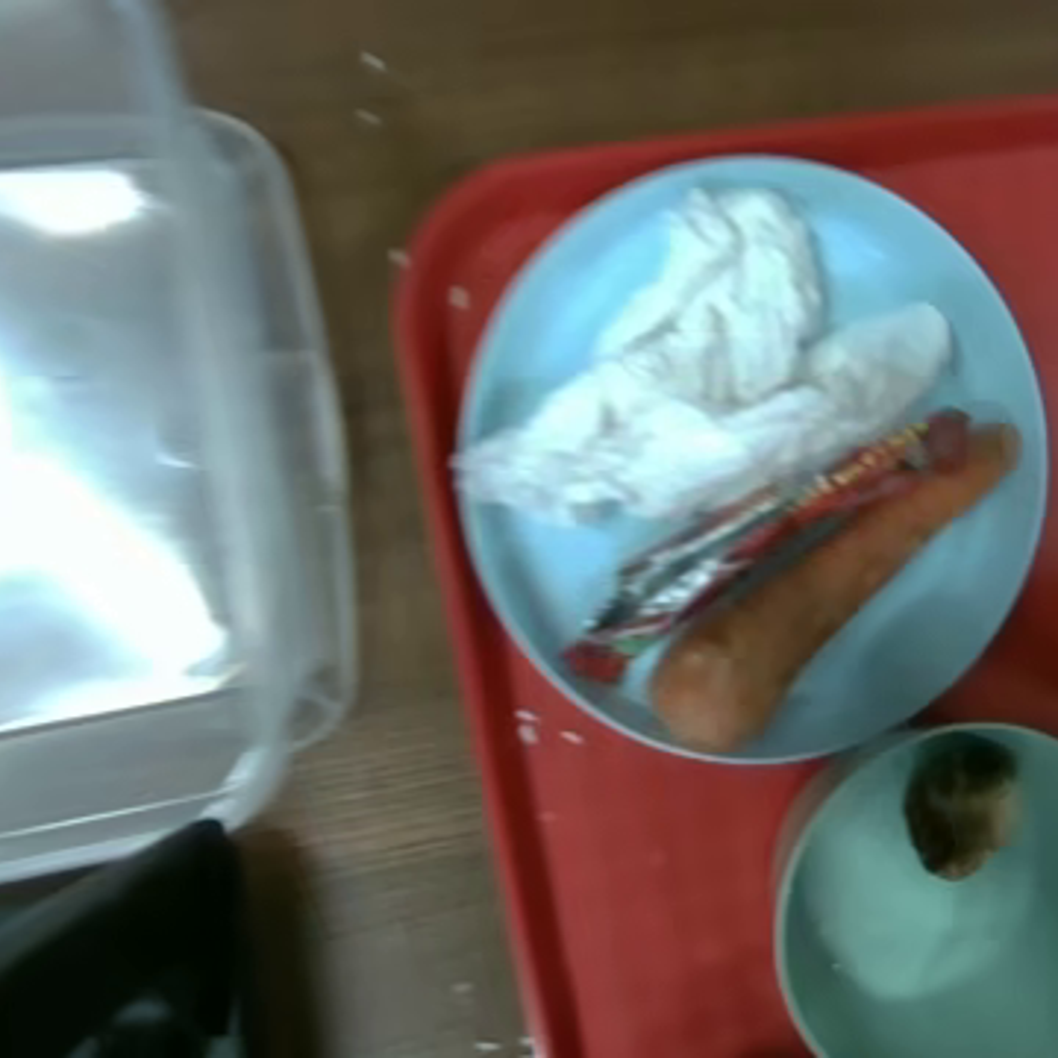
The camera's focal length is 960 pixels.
(1) To centre the white tissue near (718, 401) in view, should the wrist camera pan right or left?
Solution: Right
(2) If the camera had to face away from the plate near (915, 636), which way would it rotate, right or left?
Solution: Left
(3) Does a leftward nudge carry the white tissue toward the centre or away from the centre of the image?
Solution: Toward the centre
